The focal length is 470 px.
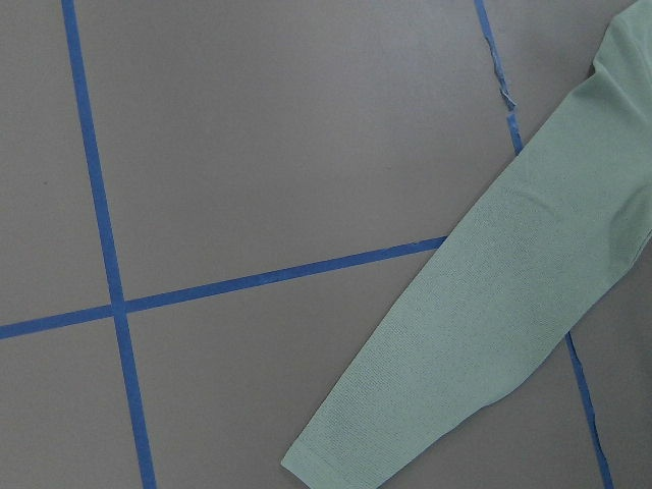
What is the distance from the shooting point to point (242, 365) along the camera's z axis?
1.307 feet

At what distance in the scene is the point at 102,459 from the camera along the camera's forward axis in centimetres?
36.6

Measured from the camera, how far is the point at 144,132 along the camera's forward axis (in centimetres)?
41.1

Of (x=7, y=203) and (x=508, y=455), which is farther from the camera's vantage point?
(x=508, y=455)

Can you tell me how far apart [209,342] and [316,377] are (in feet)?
0.31

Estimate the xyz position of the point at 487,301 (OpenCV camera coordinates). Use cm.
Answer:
(15.2, 5.1, 44.9)

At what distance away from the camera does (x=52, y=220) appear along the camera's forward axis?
0.39 m

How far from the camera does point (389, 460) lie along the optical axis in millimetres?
405

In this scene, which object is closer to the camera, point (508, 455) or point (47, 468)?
point (47, 468)

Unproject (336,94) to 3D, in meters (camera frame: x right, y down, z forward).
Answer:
(0.010, -0.146, 0.453)

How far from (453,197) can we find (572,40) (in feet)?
0.78

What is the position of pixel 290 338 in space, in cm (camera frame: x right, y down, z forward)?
(-3.1, 7.9, 40.9)

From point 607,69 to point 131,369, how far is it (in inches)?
22.47

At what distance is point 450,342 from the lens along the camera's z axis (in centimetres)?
43.5

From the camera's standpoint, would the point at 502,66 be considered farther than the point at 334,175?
Yes

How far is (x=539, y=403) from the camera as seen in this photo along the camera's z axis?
446 millimetres

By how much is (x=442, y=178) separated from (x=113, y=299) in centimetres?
31.6

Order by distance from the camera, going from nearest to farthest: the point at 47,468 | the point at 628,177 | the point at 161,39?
the point at 47,468
the point at 161,39
the point at 628,177

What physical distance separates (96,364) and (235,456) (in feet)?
0.44

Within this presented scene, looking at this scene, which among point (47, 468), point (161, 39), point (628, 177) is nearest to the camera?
point (47, 468)

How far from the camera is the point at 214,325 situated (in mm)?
399

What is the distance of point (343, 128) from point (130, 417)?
31.0cm

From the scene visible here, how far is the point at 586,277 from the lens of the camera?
0.48 meters
